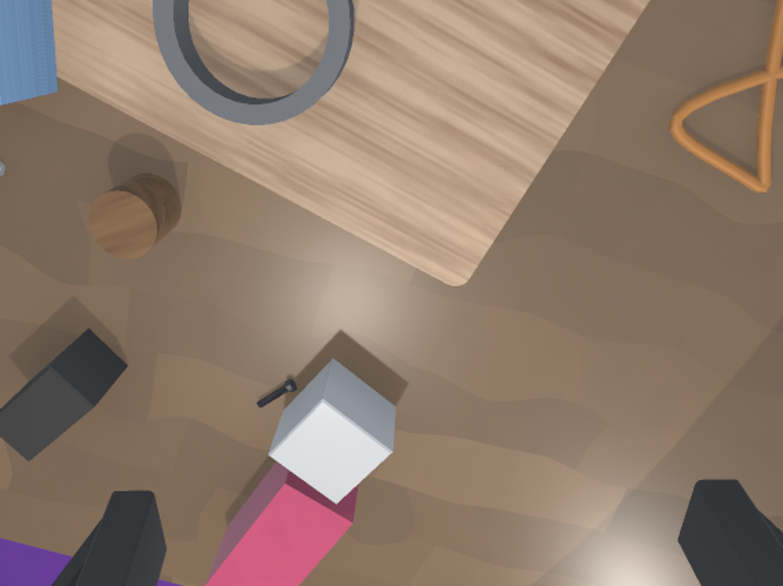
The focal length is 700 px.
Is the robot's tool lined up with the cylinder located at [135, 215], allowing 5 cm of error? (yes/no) No.
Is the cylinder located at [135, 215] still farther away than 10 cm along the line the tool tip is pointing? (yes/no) Yes.
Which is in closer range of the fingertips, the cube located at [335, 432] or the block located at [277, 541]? The cube.
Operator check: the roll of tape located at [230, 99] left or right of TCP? Left.
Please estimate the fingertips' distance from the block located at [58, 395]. About 32.7 cm.
